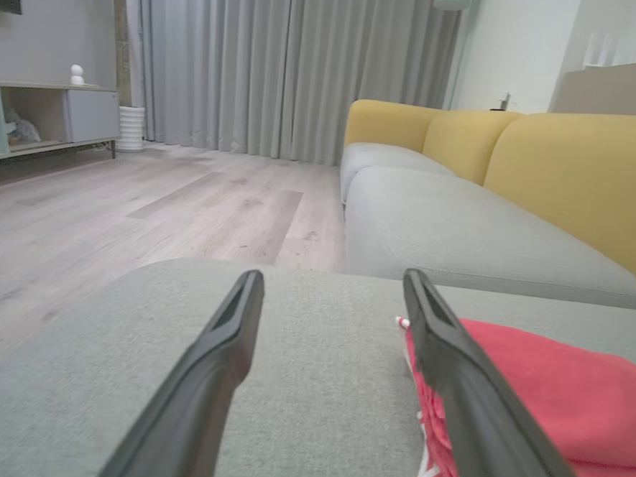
farther one between the spot at (498, 156) and the spot at (596, 128): the spot at (498, 156)
the spot at (287, 212) z distance from camera: 6 feet
estimated 3D distance, the spot at (287, 212) to the spot at (596, 128): 5 feet
viewer distance to the spot at (621, 146): 3 feet
distance the spot at (302, 18) to the spot at (583, 315): 12 feet
the spot at (302, 18) depth estimate: 11 feet
estimated depth of the spot at (103, 16): 9 feet
